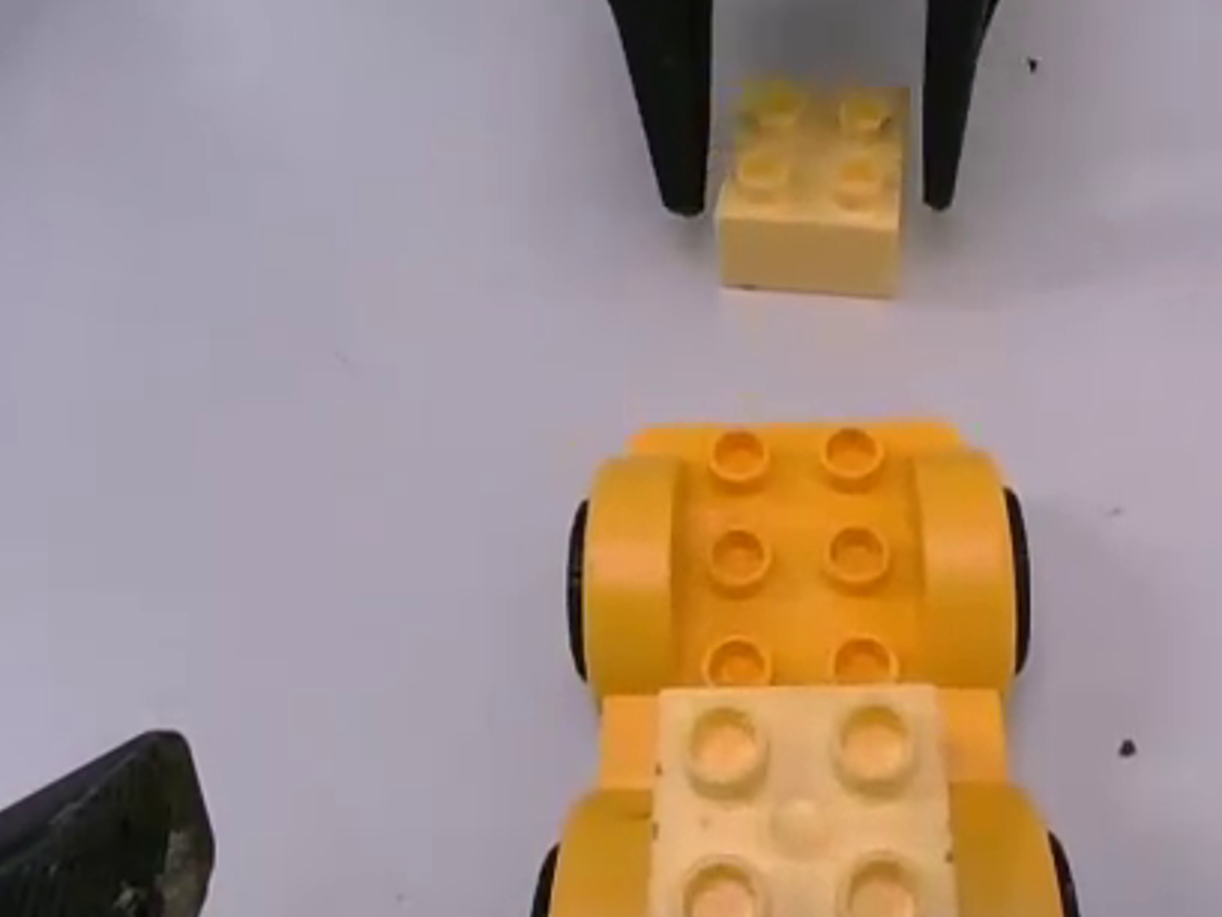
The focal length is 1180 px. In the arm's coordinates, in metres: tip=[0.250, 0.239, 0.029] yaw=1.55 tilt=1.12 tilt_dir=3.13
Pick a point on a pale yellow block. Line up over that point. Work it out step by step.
Pale yellow block: pixel (804, 897)
Where the gripper would land: (786, 887)
Offset right in the picture ≈ 0.002 m
Offset up in the picture ≈ -0.001 m
Picture right, in the arm's axes = (cos(yaw), sin(yaw)) = (cos(1.55), sin(1.55)) = (0.021, 1.000)
Picture up, in the arm's axes = (-sin(yaw), cos(yaw)) = (-1.000, 0.021)
Move = offset right × picture right + offset up × picture up = 0.002 × (0.021, 1.000) + (-0.001) × (-1.000, 0.021) = (0.001, 0.002) m
Target = tip + move = (0.250, 0.239) + (0.001, 0.002) = (0.251, 0.241) m
Length of the move = √(0.001² + 0.002²) = 0.002 m
Lined up to begin with (within 0.02 m)? 0.002 < 0.02, so yes
